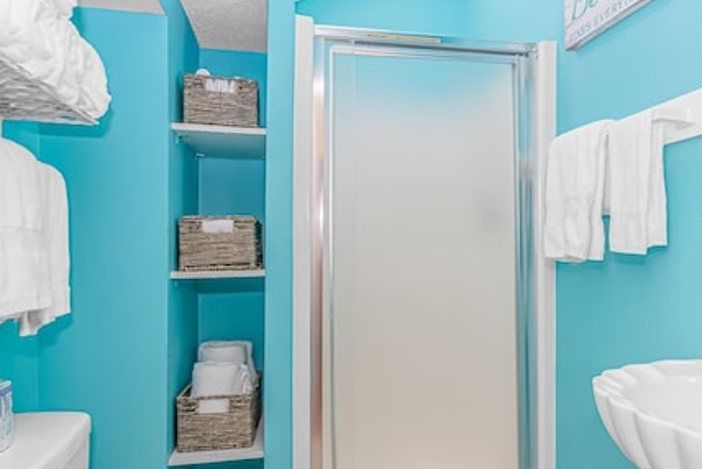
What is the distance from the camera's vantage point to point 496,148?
1.83m

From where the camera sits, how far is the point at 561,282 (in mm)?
1790

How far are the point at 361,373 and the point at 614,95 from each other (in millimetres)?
1207

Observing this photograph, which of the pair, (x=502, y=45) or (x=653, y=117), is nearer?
(x=653, y=117)

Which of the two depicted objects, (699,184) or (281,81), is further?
(281,81)

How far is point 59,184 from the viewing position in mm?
1334

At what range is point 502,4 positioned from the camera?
90.9 inches

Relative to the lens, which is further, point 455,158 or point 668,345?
point 455,158

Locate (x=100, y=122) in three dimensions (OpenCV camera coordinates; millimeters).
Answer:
(-752, -340, 1664)

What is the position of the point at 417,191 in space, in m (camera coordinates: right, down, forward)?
(0.24, -0.15, 1.79)

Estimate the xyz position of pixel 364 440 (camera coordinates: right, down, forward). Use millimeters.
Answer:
(54, 713, 1750)

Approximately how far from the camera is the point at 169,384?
171 centimetres

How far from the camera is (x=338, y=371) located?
1.75 meters

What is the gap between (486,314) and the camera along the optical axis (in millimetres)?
1819

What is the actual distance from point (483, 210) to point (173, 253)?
1.07 metres

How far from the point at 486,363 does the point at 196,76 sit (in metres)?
1.43

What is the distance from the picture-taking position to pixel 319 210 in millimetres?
1754

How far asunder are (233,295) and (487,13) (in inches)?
71.4

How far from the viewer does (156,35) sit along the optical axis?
5.56ft

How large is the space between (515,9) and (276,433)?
1953 mm

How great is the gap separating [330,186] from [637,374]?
44.0 inches
